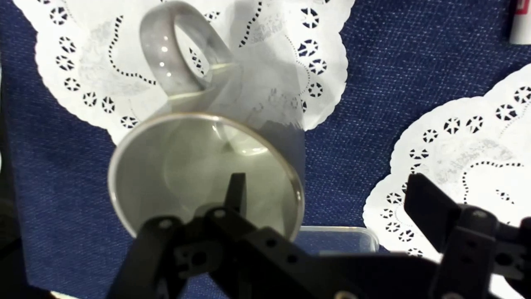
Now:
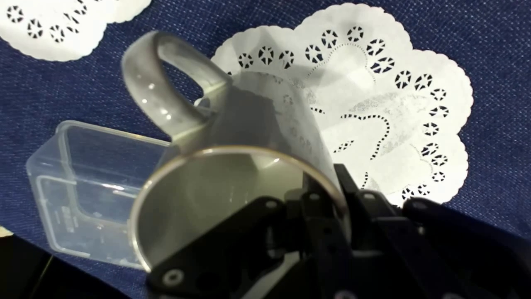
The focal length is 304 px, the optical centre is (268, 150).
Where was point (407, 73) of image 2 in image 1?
out of view
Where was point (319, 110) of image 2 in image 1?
[516, 164]
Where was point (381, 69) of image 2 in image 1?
out of view
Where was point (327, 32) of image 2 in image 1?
[521, 90]
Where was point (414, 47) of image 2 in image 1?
out of view
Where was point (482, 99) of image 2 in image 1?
out of view
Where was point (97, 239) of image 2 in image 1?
out of view
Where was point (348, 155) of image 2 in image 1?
out of view
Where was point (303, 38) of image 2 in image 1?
[493, 101]
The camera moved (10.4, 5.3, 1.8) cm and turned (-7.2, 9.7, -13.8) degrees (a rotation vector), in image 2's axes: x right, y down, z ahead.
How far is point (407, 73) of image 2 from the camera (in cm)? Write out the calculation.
Match in image 1: out of view, so can't triangulate
Depth by eye ≈ 22.6 cm
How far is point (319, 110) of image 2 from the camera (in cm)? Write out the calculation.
Match in image 1: (516, 164)
Lens distortion: small
With the camera's turn undone = (516, 164) rotated by (7.2, -9.7, 13.8) degrees = (434, 173)
Parallax in x = 434 - 319 = 115 px
Pixels from centre = 434 - 268 = 166 px
Depth = (focal length × move right - pixels from centre × move ahead) / parallax = (304 × 10.4 - 166 × 1.8) / 115 = (3161.6 - 298.8) / 115 = 2862.8 / 115 = 24.9 cm
